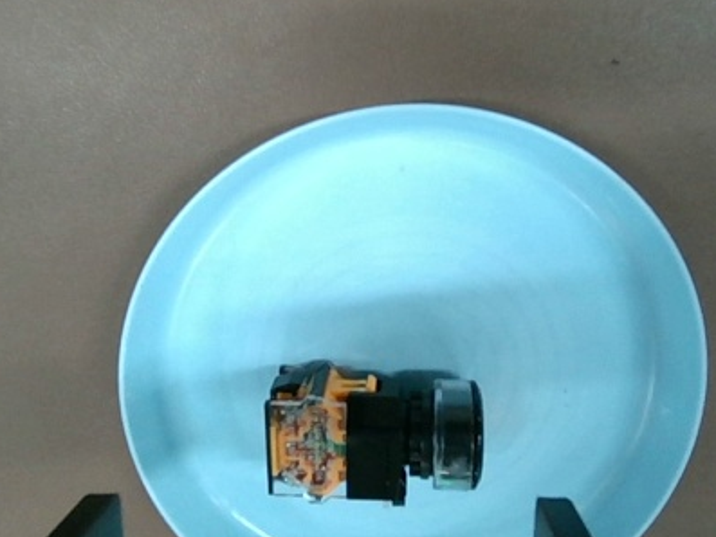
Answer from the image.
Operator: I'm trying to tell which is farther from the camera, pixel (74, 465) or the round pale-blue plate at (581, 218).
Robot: pixel (74, 465)
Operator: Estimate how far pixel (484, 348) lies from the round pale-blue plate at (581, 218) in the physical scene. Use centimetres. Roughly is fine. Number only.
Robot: 5
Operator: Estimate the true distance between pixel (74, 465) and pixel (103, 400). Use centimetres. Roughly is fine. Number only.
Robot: 3
